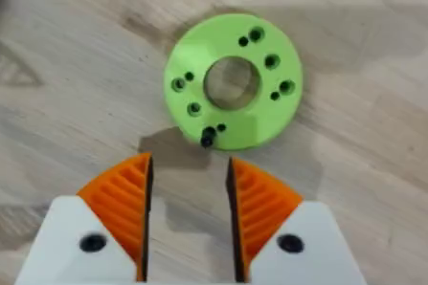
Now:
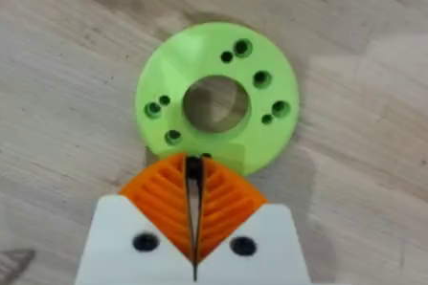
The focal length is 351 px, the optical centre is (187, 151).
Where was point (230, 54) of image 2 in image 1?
[246, 39]
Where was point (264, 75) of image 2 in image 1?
[274, 58]
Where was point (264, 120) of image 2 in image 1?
[272, 97]
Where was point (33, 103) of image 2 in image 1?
[76, 74]
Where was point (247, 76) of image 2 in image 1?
[259, 57]
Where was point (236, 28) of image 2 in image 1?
[252, 17]
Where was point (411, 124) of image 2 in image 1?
[400, 113]
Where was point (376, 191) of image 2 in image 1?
[369, 173]
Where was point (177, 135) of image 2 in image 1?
[198, 107]
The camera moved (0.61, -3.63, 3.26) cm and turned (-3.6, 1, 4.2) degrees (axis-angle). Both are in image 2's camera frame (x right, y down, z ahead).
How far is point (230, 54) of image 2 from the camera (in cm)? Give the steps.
Same point in image 1: (246, 39)
Lens distortion: small
With the camera's turn undone = (246, 39) rotated by (3.6, -1, -4.2) degrees = (232, 11)
Disparity in y = 11 - 54 = -43 px
Pixels from centre = 11 - 151 = -140 px
Depth = (focal length × move down - pixels from centre × move ahead) / disparity = (351 × (-3.63) - (-140) × 3.26) / (-43) = (-1274.13 - (-456.4)) / (-43) = -817.73 / (-43) = 19.0 cm
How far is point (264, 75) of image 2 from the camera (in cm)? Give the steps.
Same point in image 1: (274, 58)
Lens distortion: small
With the camera's turn undone = (274, 58) rotated by (3.6, -1, -4.2) degrees = (261, 28)
Disparity in y = 28 - 75 = -47 px
Pixels from centre = 28 - 151 = -123 px
Depth = (focal length × move down - pixels from centre × move ahead) / disparity = (351 × (-3.63) - (-123) × 3.26) / (-47) = (-1274.13 - (-400.98)) / (-47) = -873.15 / (-47) = 18.6 cm
